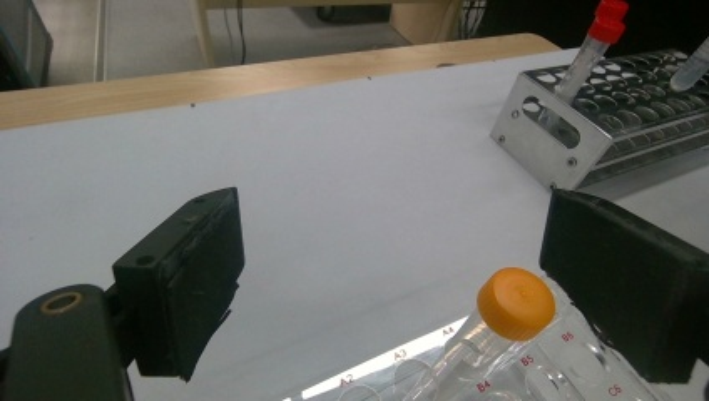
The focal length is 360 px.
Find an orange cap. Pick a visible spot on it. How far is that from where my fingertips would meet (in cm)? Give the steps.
Where the fingertips would meet: at (385, 224), depth ≈ 11.4 cm
Orange cap: at (515, 298), depth ≈ 11.1 cm
Forward = object depth - fingertip depth = 11.1 - 11.4 = -0.3 cm
Right of the fingertips ≈ 4.0 cm
Down from the fingertips ≈ 2.3 cm
Distance = √(forward² + right² + down²) = √((-0.3)² + 4.0² + 2.3²) = 4.6 cm
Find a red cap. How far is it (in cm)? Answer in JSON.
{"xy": [606, 29], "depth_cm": 26.3}
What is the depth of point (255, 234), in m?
0.26
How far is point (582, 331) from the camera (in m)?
0.24
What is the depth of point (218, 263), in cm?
8.2
